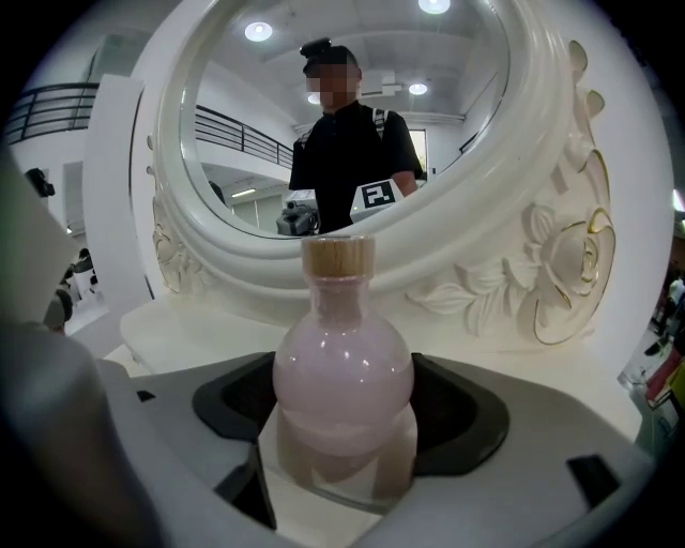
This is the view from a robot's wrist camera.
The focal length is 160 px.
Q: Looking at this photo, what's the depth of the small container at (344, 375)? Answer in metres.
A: 0.053
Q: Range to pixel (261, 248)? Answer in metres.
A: 0.126
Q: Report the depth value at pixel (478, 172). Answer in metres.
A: 0.067
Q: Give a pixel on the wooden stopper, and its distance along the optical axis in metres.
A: (336, 257), 0.055 m
